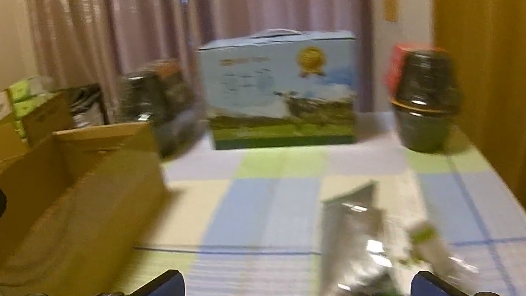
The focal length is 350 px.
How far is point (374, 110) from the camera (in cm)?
150.6
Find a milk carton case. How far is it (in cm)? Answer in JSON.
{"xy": [274, 88], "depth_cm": 59.2}
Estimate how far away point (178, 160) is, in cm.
64.5
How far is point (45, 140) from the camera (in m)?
0.467
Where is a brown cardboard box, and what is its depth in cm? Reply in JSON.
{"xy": [83, 193], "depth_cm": 32.1}
